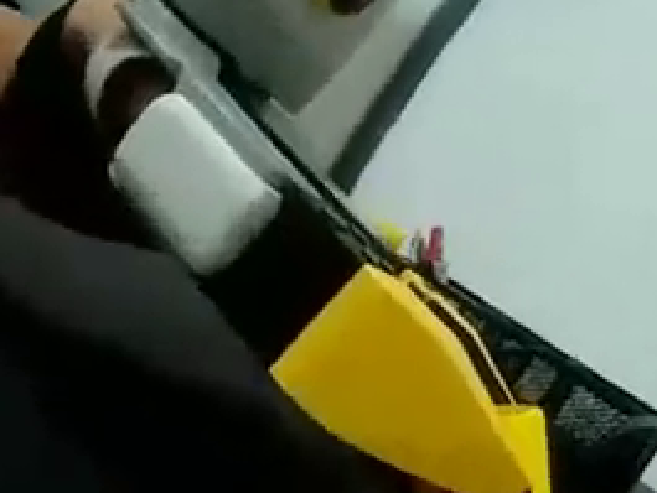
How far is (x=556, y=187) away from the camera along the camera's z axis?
2.364 feet

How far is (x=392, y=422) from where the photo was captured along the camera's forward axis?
0.081m

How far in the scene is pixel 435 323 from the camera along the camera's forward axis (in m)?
0.085

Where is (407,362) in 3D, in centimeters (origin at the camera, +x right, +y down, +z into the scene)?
(1.2, 1.8, 8.0)

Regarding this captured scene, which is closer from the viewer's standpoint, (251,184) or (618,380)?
(251,184)

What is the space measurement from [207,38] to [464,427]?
112mm

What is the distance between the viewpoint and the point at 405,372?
0.080 meters

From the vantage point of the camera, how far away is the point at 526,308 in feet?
2.264

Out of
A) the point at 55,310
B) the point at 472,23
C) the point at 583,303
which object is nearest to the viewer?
the point at 55,310

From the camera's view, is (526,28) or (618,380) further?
(526,28)

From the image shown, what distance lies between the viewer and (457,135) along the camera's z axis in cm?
92.2

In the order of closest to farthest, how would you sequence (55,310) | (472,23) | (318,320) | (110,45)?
(318,320) < (110,45) < (55,310) < (472,23)

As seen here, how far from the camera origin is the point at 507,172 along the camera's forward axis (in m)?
0.803

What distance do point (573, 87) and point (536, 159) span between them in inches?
5.63

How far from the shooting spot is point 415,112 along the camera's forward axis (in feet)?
3.394

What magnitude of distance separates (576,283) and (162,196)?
26.16 inches

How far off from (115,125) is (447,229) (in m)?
0.797

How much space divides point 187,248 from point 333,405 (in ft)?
0.116

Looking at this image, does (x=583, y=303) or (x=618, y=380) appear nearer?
(x=618, y=380)

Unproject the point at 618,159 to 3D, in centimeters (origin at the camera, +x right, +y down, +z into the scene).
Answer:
(40.3, -13.0, 65.5)

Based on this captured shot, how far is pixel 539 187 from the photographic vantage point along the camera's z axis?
2.440 ft

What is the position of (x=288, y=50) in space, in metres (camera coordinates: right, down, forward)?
(-0.014, -0.057, 0.149)

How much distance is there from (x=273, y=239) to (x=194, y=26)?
0.233ft
